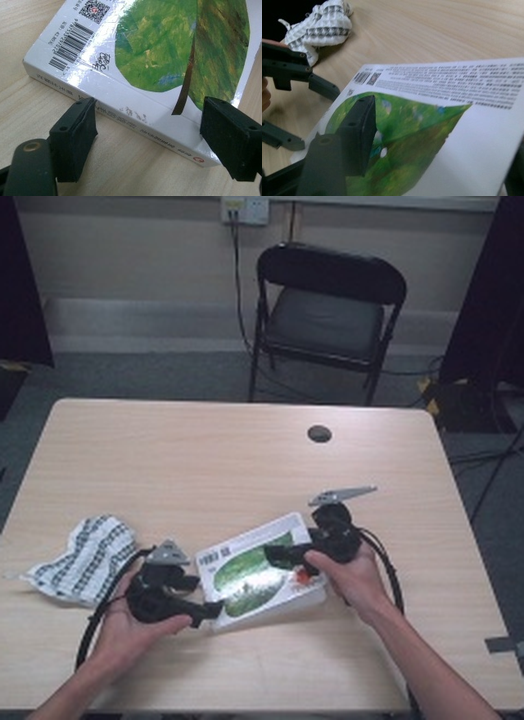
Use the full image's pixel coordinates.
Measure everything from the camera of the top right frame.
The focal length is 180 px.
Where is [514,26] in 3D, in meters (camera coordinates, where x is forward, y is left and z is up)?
(0.166, -0.118, 0.070)

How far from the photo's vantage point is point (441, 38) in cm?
20.1

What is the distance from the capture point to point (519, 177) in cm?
6.6

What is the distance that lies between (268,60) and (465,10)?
0.756ft

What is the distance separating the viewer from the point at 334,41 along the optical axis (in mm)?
270

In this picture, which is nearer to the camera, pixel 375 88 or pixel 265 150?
pixel 375 88

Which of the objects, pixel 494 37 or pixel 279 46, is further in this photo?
pixel 279 46

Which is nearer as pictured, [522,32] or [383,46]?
[522,32]

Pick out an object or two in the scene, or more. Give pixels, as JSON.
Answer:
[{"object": "tilted cover", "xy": [457, 122]}]

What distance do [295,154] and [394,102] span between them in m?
0.14

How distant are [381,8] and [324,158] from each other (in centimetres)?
29.4

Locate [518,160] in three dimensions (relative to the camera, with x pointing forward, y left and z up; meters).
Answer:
(0.066, -0.049, -0.024)

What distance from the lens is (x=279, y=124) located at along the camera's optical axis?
25.1 cm

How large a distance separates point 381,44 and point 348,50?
0.06 metres

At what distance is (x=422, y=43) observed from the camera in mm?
210

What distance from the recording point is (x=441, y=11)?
0.23m

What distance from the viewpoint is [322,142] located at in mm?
71

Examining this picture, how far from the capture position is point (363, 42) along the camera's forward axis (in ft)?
0.88
